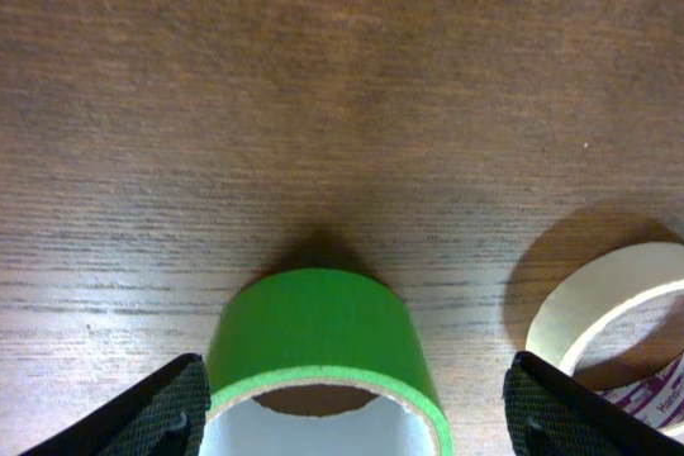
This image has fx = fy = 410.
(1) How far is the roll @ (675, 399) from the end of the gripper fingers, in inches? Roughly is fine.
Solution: 7
